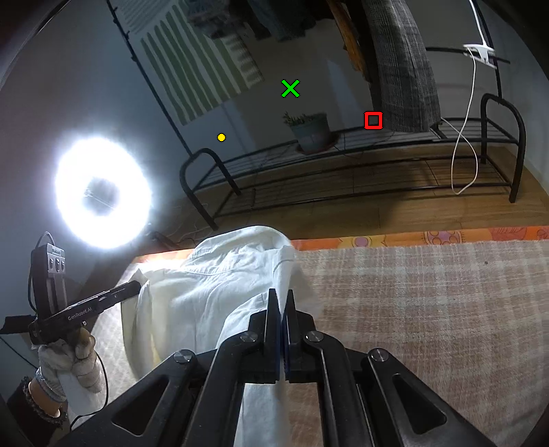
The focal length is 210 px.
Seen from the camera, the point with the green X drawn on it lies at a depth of 93 cm.
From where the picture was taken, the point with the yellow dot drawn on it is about 126 cm away.
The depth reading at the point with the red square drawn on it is 93 cm.
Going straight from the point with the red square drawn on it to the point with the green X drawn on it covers 48 cm.
